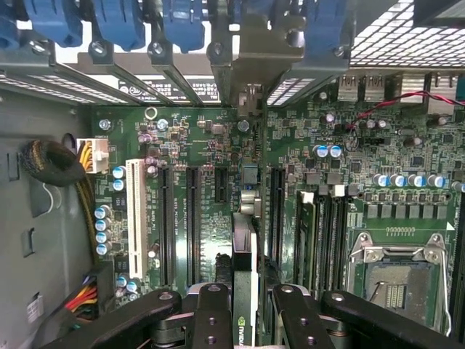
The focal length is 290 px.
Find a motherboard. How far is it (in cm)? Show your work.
Location: (362, 200)
Edge pixels: (95, 190), (458, 220)
Span in pixels = √((458 − 95)² + (220 − 190)²) = 364 px
Actual span ≈ 27.5 cm
Depth = focal length × actual span ÷ span in pixels = 290 × 27.5 ÷ 364 = 21.9 cm
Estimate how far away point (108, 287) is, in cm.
20.9
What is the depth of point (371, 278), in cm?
21.9
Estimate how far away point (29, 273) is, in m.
0.158
